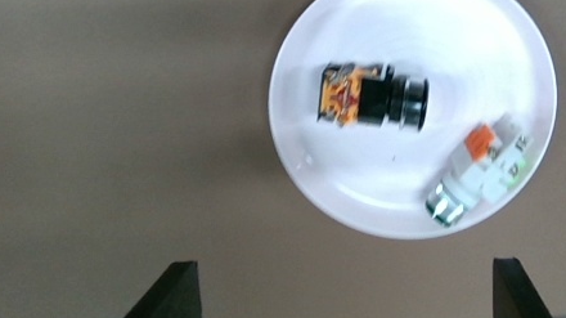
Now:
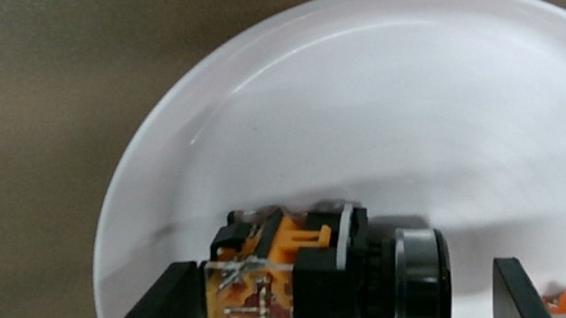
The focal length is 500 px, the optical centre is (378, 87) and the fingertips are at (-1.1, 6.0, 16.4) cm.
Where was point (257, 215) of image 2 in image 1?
[343, 63]
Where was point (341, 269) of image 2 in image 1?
[382, 80]
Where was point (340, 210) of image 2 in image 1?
[381, 67]
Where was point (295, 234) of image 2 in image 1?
[362, 70]
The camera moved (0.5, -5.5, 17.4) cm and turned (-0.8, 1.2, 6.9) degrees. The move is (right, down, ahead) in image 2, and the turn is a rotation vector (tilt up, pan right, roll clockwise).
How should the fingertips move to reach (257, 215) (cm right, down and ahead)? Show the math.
In image 1: (343, 63)
Lens distortion: small
Corrected for the turn = (343, 63) rotated by (0.8, -1.2, -6.9) degrees = (329, 61)
Parallax in y = 61 - 215 = -154 px
Pixels from centre = 61 - 87 = -26 px
Depth = (focal length * move down - pixels from centre * move ahead) / parallax = (500 * (-5.5) - (-26) * 17.4) / (-154) = (-2750 - (-452.4)) / (-154) = -2297.6 / (-154) = 14.9 cm
Right of the camera = (x - centre x) * depth / focal length = (257 - 378) * 14.9 / 500 = -3.6 cm
Down from the camera = (y - centre y) * depth / focal length = (215 - 87) * 14.9 / 500 = 3.8 cm
From the fingertips = (right, down, depth) - fingertips = (-3.6, 3.8, 14.9) - (-1.1, 6.0, 16.4) = (-2.5, -2.2, -1.5) cm
Between the fingers? no
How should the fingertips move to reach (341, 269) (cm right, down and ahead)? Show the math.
In image 1: (382, 80)
Lens distortion: small
Corrected for the turn = (382, 80) rotated by (0.8, -1.2, -6.9) degrees = (370, 73)
Parallax in y = 73 - 269 = -196 px
Pixels from centre = 73 - 87 = -14 px
Depth = (focal length * move down - pixels from centre * move ahead) / parallax = (500 * (-5.5) - (-14) * 17.4) / (-196) = (-2750 - (-243.6)) / (-196) = -2506.4 / (-196) = 12.8 cm
Right of the camera = (x - centre x) * depth / focal length = (341 - 378) * 12.8 / 500 = -0.9 cm
Down from the camera = (y - centre y) * depth / focal length = (269 - 87) * 12.8 / 500 = 4.7 cm
From the fingertips = (right, down, depth) - fingertips = (-0.9, 4.7, 12.8) - (-1.1, 6.0, 16.4) = (0.2, -1.3, -3.6) cm
Between the fingers? maybe
